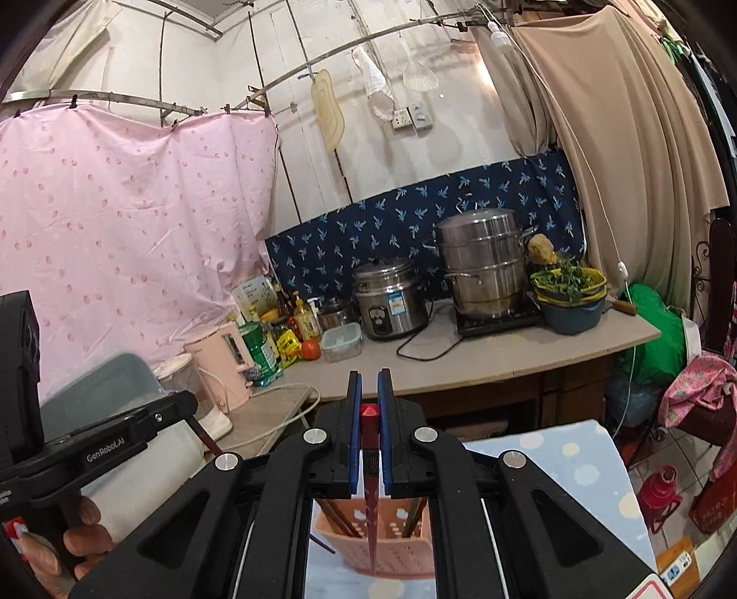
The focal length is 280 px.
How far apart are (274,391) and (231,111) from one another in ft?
4.01

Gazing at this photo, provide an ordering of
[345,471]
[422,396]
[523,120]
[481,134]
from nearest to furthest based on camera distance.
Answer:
1. [345,471]
2. [422,396]
3. [523,120]
4. [481,134]

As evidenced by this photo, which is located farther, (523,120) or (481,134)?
(481,134)

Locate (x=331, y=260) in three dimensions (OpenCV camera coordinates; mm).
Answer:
(-176, -227, 1289)

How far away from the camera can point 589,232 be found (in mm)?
831

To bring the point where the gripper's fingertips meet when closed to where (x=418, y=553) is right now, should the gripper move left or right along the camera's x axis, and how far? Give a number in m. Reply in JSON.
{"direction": "right", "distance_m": 0.053}

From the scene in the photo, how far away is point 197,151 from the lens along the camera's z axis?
894 mm

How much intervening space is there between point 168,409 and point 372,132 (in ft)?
4.38

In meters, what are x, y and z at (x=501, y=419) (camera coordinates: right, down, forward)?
(0.576, 0.479, 1.092)

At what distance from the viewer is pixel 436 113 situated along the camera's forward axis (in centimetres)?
103.9

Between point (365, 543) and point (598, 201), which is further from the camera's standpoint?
point (598, 201)

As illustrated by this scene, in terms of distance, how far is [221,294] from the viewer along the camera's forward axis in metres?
1.06

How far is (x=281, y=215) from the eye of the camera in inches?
53.72

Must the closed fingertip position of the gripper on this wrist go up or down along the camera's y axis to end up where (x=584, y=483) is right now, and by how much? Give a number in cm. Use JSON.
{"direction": "down", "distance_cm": 24.1}

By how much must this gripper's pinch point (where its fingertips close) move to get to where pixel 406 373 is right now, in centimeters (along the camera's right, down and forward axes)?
(9.9, 14.1, 65.2)

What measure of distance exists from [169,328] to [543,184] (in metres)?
1.46

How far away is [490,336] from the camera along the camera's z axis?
2.716 ft

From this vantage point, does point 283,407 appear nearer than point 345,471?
No

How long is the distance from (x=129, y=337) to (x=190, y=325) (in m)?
0.26

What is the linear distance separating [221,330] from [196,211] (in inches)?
22.03

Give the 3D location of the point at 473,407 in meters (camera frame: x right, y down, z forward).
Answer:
(0.315, 0.296, 0.795)

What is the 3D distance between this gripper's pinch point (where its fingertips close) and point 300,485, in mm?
75

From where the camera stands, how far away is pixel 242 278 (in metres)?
1.21

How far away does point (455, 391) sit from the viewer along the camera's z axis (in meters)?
0.78

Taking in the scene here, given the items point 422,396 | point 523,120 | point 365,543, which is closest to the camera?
point 365,543

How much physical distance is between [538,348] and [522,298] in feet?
0.67

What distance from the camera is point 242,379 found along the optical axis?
0.81 metres
